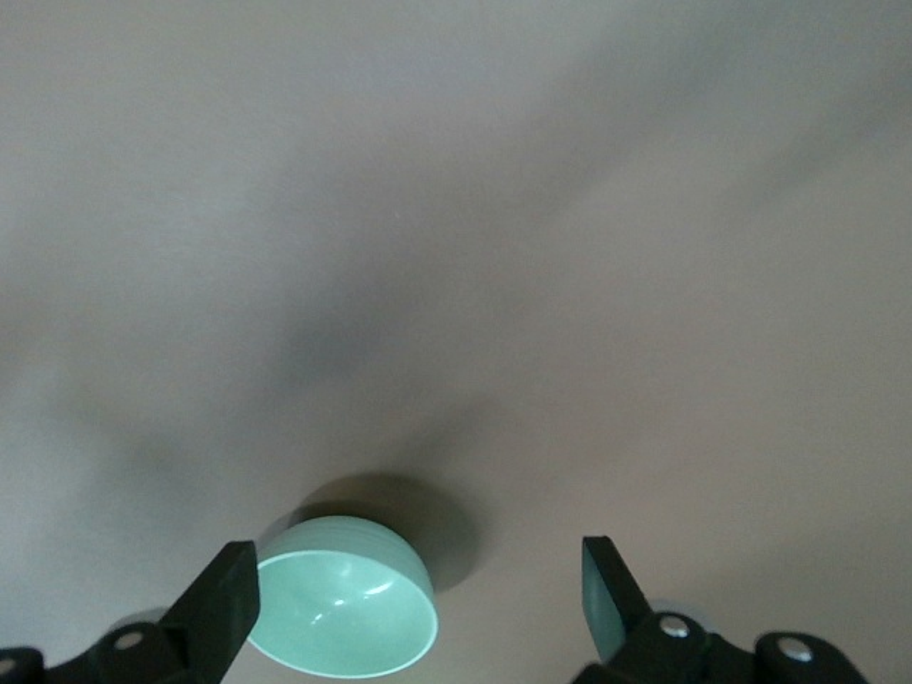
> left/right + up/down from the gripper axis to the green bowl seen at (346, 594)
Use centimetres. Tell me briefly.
It's 7 cm to the left and 15 cm down.
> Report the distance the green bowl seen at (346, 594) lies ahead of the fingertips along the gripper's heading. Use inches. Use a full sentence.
Along the tool axis, the green bowl seen at (346, 594) sits beyond the tool tip by 9 in.
